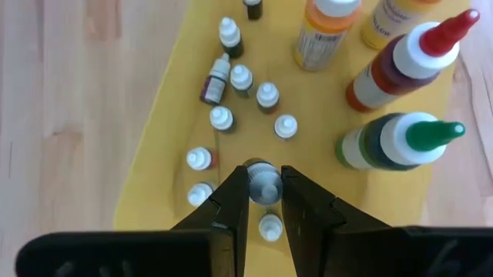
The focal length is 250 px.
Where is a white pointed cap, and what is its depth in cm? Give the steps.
Location: (271, 223)
Opposite edges: (270, 214), (270, 241)
Size in pixels = 241 - 214 = 27 px
True size ~ 2.0 cm
Distance from the camera = focal length * true size / size in pixels = 250 * 2.0 / 27 = 18.5 cm
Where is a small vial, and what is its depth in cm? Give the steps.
Location: (240, 75)
Opposite edges: (230, 81), (253, 81)
Size in pixels = 253 - 230 = 23 px
True size ~ 1.8 cm
Distance from the camera = focal length * true size / size in pixels = 250 * 1.8 / 23 = 19.6 cm
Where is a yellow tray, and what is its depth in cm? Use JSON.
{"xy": [387, 193], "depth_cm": 21.4}
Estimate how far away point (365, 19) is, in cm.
23.4
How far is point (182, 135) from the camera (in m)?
0.231
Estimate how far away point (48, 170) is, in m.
0.243
